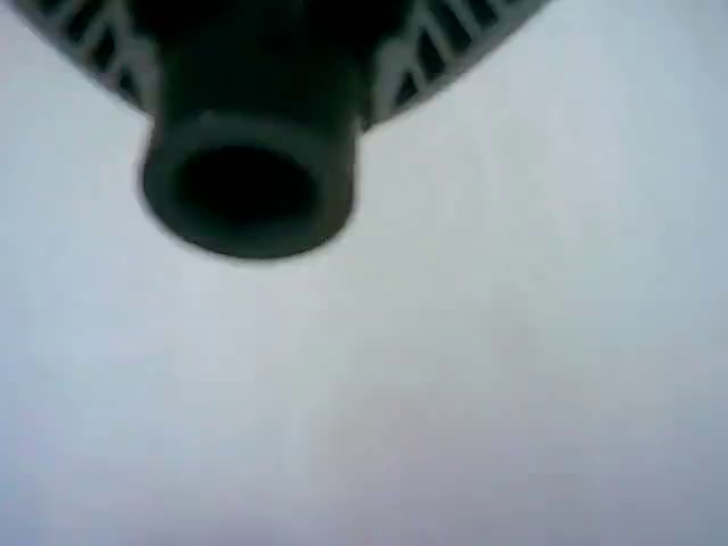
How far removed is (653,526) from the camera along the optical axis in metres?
0.250

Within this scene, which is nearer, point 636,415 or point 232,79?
point 232,79

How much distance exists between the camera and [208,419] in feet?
0.923

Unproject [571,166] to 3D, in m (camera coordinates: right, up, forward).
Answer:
(0.086, 0.047, 0.228)

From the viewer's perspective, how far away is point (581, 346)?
0.793ft

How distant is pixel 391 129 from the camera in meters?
0.238

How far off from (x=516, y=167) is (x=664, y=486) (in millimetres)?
168

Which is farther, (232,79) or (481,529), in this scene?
(481,529)

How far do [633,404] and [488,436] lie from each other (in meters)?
0.069

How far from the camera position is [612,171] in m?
0.226

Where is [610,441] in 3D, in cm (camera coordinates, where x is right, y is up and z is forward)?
(11.2, -8.1, 24.7)

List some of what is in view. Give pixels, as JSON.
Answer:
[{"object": "held sleeve", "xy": [245, 188]}]

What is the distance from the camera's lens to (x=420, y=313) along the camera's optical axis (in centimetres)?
25.2

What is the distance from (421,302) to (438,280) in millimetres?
14

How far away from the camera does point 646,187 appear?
22.5 cm

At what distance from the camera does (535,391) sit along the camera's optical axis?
0.817 feet

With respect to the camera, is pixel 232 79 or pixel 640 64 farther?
pixel 640 64
